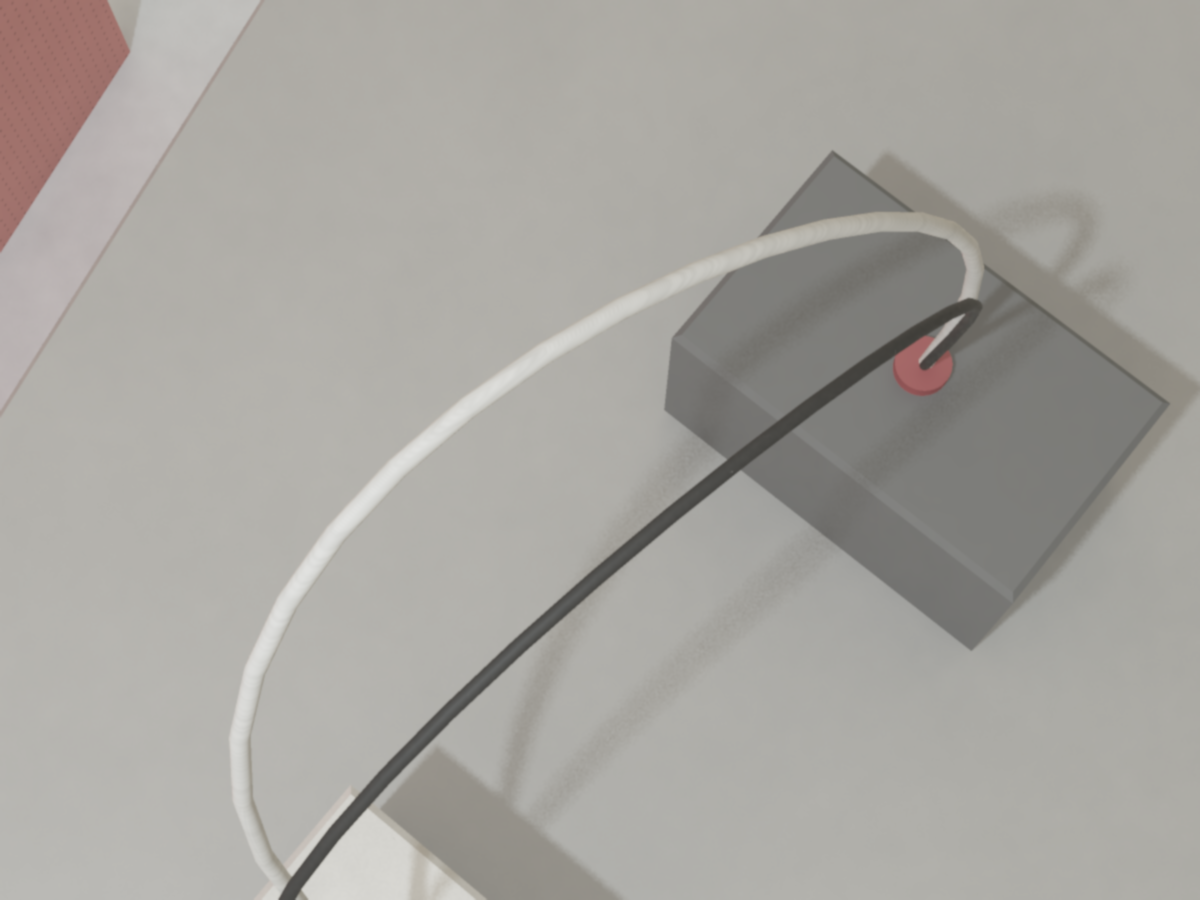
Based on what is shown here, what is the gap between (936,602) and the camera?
0.70 m

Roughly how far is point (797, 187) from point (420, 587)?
17.9 centimetres

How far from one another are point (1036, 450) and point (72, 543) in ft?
0.98

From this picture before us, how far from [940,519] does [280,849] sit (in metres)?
0.22

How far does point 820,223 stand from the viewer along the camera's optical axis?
0.49 m

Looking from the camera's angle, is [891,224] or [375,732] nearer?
[891,224]

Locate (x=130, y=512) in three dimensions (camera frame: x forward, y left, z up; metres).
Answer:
(0.735, 0.147, -0.020)

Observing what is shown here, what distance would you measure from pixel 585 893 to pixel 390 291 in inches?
7.90

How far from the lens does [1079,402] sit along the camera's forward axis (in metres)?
0.66

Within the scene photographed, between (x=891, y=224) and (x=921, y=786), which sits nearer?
(x=891, y=224)

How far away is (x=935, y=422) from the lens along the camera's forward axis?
2.174 ft

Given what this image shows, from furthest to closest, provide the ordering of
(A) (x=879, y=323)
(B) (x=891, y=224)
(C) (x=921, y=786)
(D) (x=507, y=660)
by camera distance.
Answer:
(C) (x=921, y=786)
(A) (x=879, y=323)
(B) (x=891, y=224)
(D) (x=507, y=660)

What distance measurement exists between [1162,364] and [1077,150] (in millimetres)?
77

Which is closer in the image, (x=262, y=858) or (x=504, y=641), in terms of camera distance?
(x=262, y=858)

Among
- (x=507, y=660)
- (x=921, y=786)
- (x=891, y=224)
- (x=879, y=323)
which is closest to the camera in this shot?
(x=507, y=660)

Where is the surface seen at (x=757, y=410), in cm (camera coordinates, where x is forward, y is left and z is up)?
(67.0, -4.5, 1.1)

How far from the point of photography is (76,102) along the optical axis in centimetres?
157.7

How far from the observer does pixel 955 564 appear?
2.161 feet

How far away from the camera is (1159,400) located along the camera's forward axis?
66.4 centimetres

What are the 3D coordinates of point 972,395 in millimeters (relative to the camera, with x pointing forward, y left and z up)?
(665, -105, 15)

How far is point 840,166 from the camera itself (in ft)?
2.24

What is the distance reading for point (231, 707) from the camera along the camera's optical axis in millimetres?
719

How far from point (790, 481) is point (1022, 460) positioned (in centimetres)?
7.8
